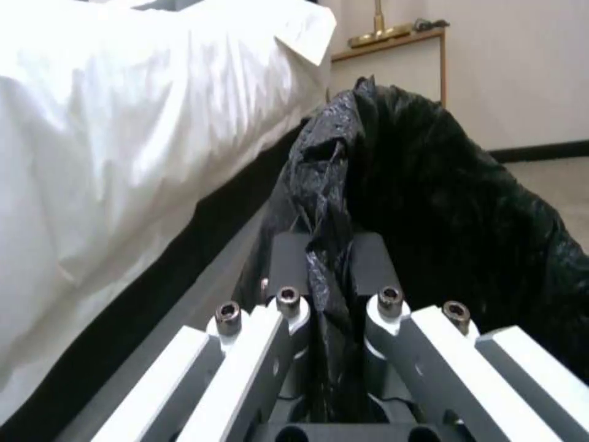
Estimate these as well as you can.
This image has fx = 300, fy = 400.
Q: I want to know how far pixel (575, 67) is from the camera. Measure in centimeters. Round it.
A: About 107 cm from the camera.
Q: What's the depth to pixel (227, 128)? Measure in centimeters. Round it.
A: 56 cm.
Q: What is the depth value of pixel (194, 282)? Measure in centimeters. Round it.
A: Close to 57 cm.
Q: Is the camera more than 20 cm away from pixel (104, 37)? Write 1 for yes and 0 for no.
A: 1
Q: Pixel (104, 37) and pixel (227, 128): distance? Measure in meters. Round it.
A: Around 0.22 m, point to point.
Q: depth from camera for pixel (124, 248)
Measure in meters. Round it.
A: I'd estimate 0.38 m.
